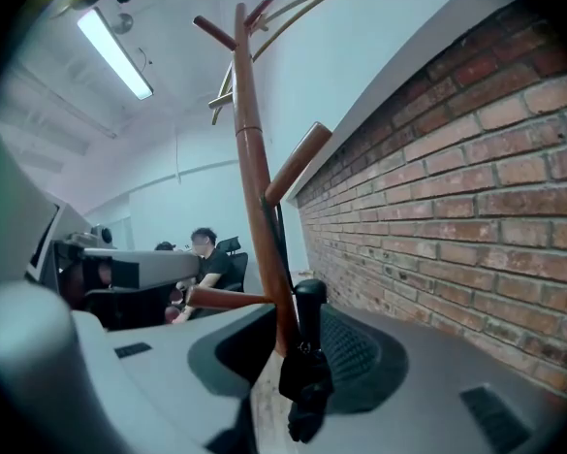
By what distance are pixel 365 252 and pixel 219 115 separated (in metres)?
2.688

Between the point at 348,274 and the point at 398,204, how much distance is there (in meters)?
0.577

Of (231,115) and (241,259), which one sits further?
(231,115)

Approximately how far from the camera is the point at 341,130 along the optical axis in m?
0.473

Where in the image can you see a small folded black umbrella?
[307,373]

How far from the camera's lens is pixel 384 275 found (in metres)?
0.523

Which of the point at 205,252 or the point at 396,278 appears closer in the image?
the point at 396,278

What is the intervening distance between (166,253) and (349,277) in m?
0.945

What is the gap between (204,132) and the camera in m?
1.894

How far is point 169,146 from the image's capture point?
1826 millimetres

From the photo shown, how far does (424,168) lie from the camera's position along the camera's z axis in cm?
28.8

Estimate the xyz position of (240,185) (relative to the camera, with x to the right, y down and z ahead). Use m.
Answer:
(-0.589, -0.567, 1.954)

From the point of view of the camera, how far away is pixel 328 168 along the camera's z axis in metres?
0.876

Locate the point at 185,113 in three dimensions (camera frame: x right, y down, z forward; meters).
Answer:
(-1.648, -1.889, 1.852)

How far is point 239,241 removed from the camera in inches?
75.65

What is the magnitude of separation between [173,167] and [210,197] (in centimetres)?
80.8

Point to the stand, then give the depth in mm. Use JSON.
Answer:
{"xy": [255, 178], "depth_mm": 148}

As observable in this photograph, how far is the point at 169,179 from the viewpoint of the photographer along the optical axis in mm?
1837

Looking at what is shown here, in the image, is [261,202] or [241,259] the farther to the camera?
[241,259]
